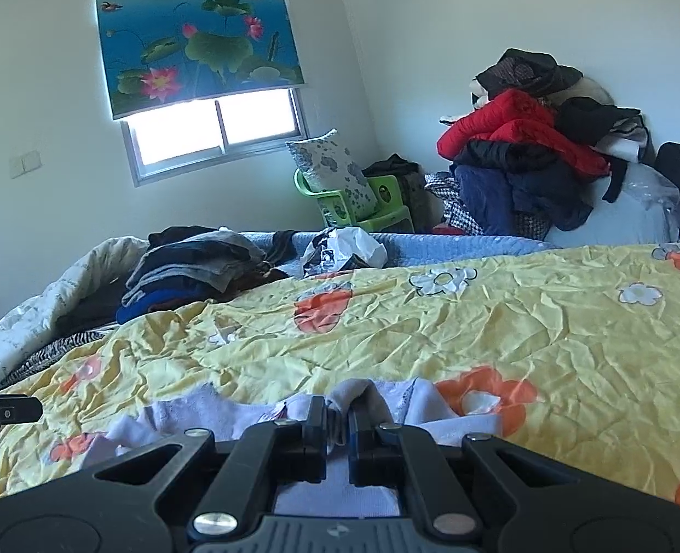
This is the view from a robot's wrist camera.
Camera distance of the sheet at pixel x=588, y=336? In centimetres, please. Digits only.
36

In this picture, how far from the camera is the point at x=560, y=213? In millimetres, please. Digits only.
1319

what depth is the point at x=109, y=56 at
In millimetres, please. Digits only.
1731

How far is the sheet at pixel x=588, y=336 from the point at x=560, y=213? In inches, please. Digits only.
45

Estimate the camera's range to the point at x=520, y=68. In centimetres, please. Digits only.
140

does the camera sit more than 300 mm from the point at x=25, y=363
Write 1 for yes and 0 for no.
1

